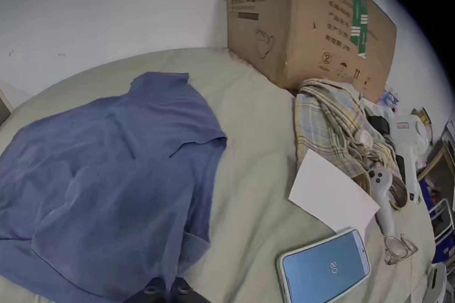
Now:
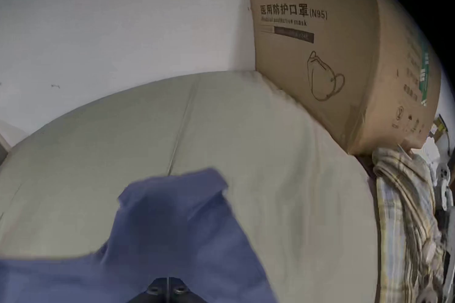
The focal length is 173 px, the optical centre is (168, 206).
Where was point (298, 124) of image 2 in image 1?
[240, 72]
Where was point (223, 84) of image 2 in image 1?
[194, 54]
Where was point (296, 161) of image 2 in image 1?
[227, 84]
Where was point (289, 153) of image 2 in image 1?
[224, 81]
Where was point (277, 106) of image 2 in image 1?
[229, 64]
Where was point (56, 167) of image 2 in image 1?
[65, 102]
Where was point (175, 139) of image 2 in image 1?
hidden
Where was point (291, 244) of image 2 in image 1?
[212, 108]
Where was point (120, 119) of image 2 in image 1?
[115, 74]
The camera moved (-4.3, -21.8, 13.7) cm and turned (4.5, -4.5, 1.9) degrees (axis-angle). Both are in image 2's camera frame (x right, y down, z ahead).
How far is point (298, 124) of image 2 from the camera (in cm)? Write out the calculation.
Match in image 1: (240, 72)
Lens distortion: too large to triangulate
Estimated depth ≈ 28.6 cm
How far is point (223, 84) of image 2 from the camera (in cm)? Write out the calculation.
Match in image 1: (194, 54)
Lens distortion: too large to triangulate
Estimated depth ≈ 46.3 cm
